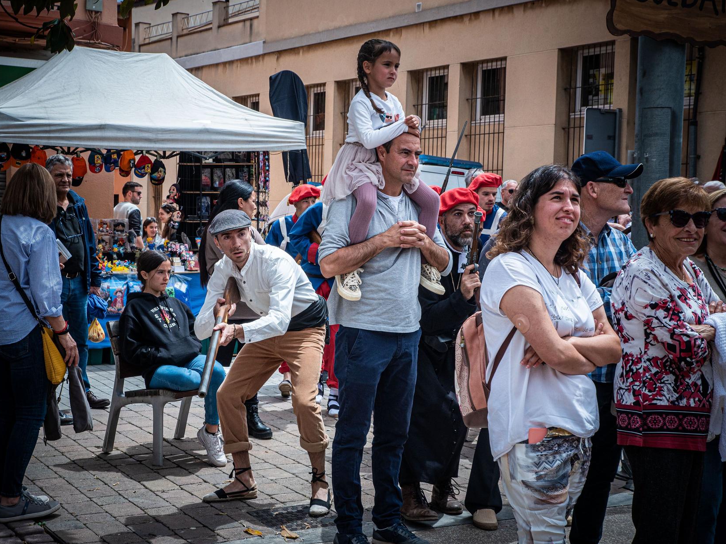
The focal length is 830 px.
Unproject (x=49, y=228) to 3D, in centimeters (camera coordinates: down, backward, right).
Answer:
(-26, -486, -185)

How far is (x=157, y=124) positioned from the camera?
901 centimetres

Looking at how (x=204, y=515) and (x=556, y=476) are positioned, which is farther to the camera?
(x=204, y=515)

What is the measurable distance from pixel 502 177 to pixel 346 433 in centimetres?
1336

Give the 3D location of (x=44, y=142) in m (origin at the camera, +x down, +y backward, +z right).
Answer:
(-1.33, -8.48, -3.28)

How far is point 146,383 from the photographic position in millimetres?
6101

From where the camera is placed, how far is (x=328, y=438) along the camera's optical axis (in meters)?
6.03

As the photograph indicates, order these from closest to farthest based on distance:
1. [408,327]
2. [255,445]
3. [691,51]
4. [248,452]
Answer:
[408,327] < [248,452] < [255,445] < [691,51]

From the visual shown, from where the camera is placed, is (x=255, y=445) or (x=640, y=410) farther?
(x=255, y=445)

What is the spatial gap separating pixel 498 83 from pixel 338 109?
4807 millimetres

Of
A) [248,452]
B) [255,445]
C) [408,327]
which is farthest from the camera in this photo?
[255,445]

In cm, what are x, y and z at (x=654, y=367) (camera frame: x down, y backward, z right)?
(39, -345, 119)

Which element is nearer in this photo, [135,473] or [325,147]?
[135,473]

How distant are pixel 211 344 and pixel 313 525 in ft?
3.98

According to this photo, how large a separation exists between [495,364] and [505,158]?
14.2 meters

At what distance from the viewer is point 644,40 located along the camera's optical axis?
300 inches

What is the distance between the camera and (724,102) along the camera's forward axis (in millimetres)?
13886

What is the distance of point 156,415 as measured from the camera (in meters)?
5.96

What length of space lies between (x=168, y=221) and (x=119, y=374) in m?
8.51

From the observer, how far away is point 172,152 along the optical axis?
1286 centimetres

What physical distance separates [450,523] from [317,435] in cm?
95

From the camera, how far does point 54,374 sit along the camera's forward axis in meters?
4.81

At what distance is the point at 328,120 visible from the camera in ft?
69.6
